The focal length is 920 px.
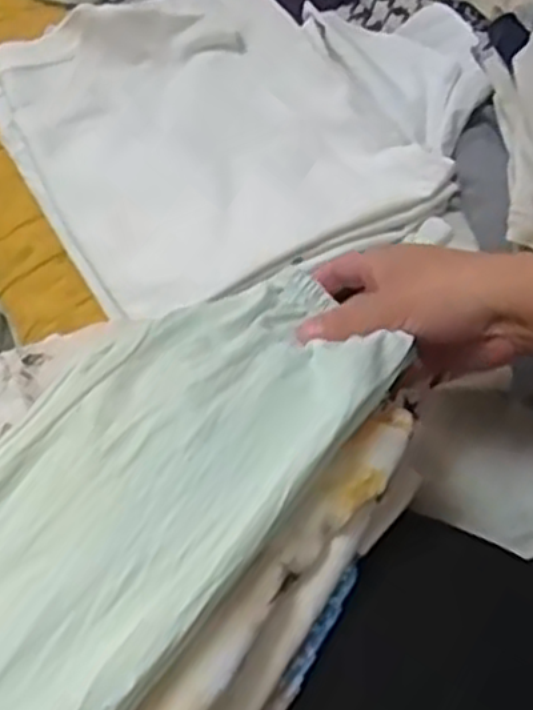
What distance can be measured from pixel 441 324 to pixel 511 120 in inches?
9.09

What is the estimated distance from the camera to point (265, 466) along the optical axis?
15.30 inches

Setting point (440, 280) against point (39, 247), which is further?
point (39, 247)

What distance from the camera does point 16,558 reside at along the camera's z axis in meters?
0.368

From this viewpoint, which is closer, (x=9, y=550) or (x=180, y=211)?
(x=9, y=550)

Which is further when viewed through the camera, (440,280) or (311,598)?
(440,280)

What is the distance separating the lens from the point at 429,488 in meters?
0.576

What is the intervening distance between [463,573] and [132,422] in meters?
0.211

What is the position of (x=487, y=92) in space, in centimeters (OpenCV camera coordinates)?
(15.9, -18.9, 64.6)

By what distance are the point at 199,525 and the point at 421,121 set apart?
1.390ft

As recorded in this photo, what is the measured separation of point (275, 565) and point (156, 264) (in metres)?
0.251

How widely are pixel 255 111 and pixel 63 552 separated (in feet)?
1.333

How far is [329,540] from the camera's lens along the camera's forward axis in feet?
1.343

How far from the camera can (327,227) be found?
60.7 centimetres

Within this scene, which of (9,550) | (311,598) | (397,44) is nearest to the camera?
(9,550)

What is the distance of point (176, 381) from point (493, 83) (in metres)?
0.365

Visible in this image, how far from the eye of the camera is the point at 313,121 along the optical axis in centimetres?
66.7

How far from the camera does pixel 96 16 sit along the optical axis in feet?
2.168

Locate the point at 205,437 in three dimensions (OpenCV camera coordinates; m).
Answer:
(-0.026, 0.034, 0.397)

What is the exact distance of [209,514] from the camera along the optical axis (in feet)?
1.228

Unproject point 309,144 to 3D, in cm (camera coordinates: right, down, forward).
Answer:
(3.1, -15.3, 65.7)

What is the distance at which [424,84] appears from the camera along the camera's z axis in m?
0.713

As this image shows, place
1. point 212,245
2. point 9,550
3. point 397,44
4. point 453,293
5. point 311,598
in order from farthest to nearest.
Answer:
1. point 397,44
2. point 212,245
3. point 453,293
4. point 311,598
5. point 9,550
